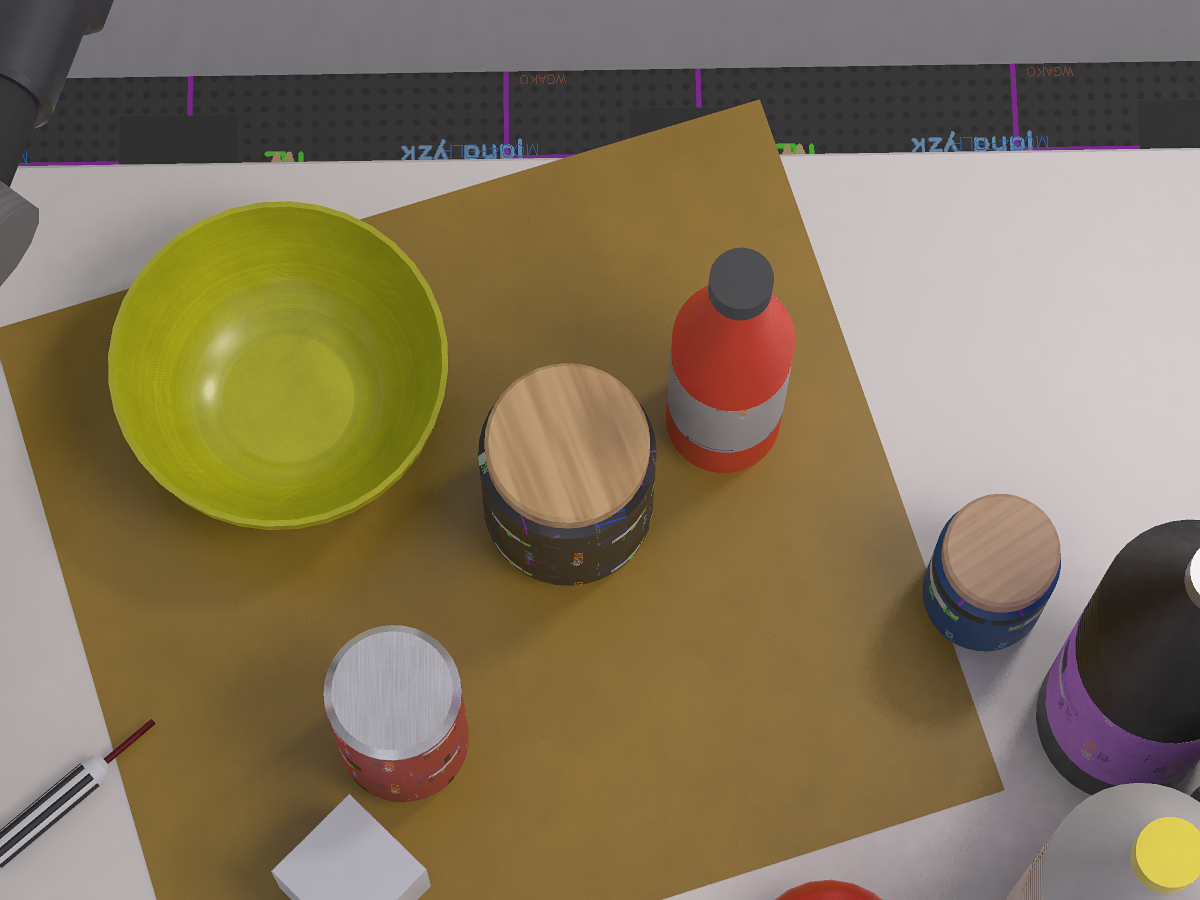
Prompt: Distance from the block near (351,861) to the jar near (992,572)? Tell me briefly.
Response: ~1 ft

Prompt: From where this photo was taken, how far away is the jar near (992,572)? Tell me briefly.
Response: 6 ft from the camera.

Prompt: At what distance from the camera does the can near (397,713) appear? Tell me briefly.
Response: Looks like 6 ft.

